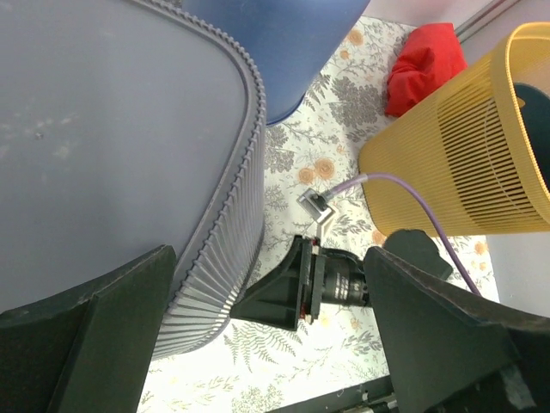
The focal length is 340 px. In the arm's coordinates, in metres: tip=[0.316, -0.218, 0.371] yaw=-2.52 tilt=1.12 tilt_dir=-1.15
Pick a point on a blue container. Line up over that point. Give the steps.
Blue container: at (290, 36)
Going straight down, the gripper lands at: (173, 272)
Offset right in the image ≈ 0.084 m
Offset up in the image ≈ 0.252 m
Image right, in the arm's axes = (cos(yaw), sin(yaw)) = (cos(-2.52), sin(-2.52)) = (-0.813, -0.582)
Image up, in the arm's axes = (-sin(yaw), cos(yaw)) = (0.582, -0.813)
Move = offset right · image right + offset up · image up = 0.084 · (-0.813, -0.582) + 0.252 · (0.582, -0.813) = (0.078, -0.254) m
New position = tip + move = (0.316, -0.218) + (0.078, -0.254) = (0.394, -0.472) m
Length of the move = √(0.078² + (-0.254)²) = 0.266 m
Lined up already (within 0.02 m)? 0.266 ≥ 0.02, so no
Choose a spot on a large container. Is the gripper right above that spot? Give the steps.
Large container: at (461, 146)
Going straight down, the gripper lands at: (173, 272)
Offset right in the image ≈ 0.306 m
Offset up in the image ≈ 0.150 m
Image right, in the arm's axes = (cos(yaw), sin(yaw)) = (cos(-2.52), sin(-2.52)) = (-0.813, -0.582)
Image up, in the arm's axes = (-sin(yaw), cos(yaw)) = (0.582, -0.813)
Move = offset right · image right + offset up · image up = 0.306 · (-0.813, -0.582) + 0.150 · (0.582, -0.813) = (-0.161, -0.300) m
New position = tip + move = (0.316, -0.218) + (-0.161, -0.300) = (0.155, -0.518) m
Length of the move = √((-0.161)² + (-0.300)²) = 0.340 m
Lined up (within 0.02 m)? 0.340 ≥ 0.02, so no
